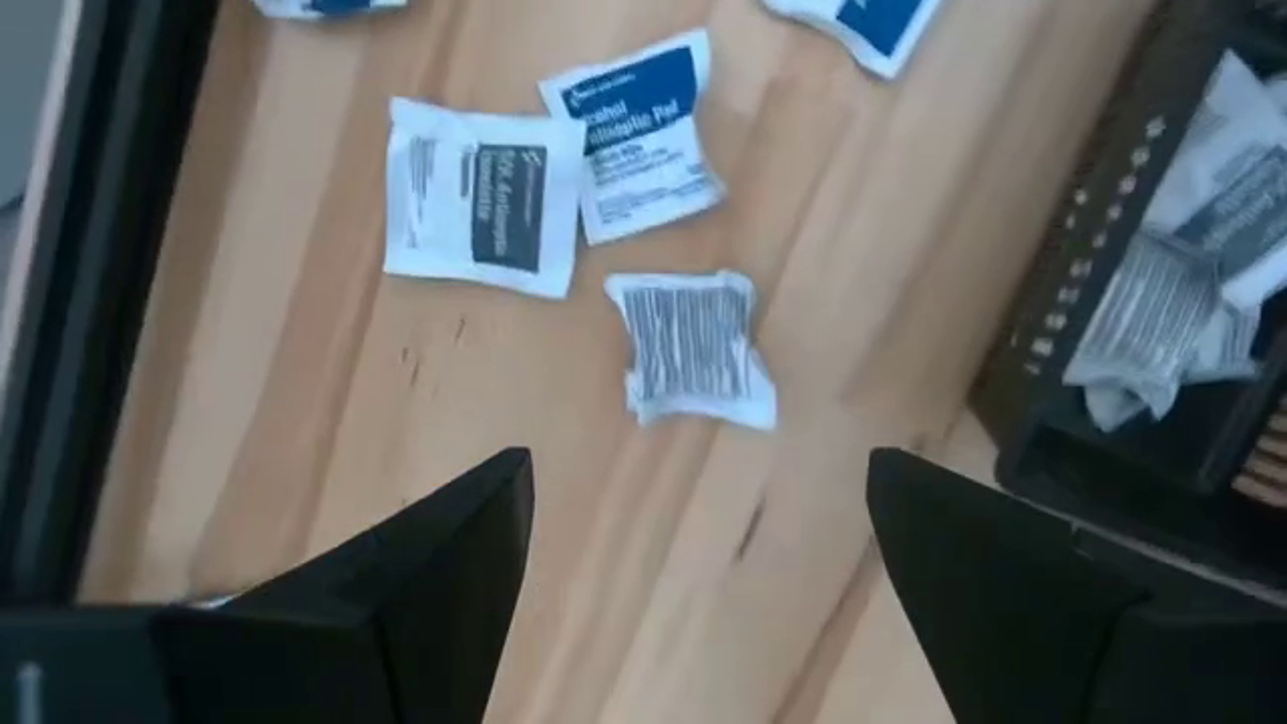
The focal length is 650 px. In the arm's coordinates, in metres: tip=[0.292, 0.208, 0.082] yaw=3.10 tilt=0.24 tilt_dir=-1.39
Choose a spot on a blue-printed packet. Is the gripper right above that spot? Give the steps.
Blue-printed packet: at (654, 184)
Spot straight below the gripper: (699, 397)
Offset right in the image: about -0.014 m
Offset up in the image: about 0.063 m
Image right, in the arm's axes = (cos(yaw), sin(yaw)) = (cos(3.10), sin(3.10)) = (-0.999, 0.042)
Image up, in the arm's axes = (-sin(yaw), cos(yaw)) = (-0.042, -0.999)
Move = offset right * image right + offset up * image up = -0.014 * (-0.999, 0.042) + 0.063 * (-0.042, -0.999) = (0.011, -0.064) m
Goal = tip + move = (0.292, 0.208) + (0.011, -0.064) = (0.303, 0.144) m
Distance to move = sqrt(0.011^2 + (-0.064)^2) = 0.065 m
Lined up (within 0.02 m)? 0.065 >= 0.02, so no
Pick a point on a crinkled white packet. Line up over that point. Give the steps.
Crinkled white packet: at (698, 375)
Spot straight below the gripper: (699, 397)
Offset right in the image: about 0.000 m
Offset up in the image: about 0.007 m
Image right, in the arm's axes = (cos(yaw), sin(yaw)) = (cos(3.10), sin(3.10)) = (-0.999, 0.042)
Image up, in the arm's axes = (-sin(yaw), cos(yaw)) = (-0.042, -0.999)
Move = offset right * image right + offset up * image up = 0.000 * (-0.999, 0.042) + 0.007 * (-0.042, -0.999) = (0.000, -0.007) m
Goal = tip + move = (0.292, 0.208) + (0.000, -0.007) = (0.292, 0.201) m
Distance to move = sqrt(0.000^2 + (-0.007)^2) = 0.007 m
Lined up before the move (within 0.02 m)? 0.007 < 0.02, so yes
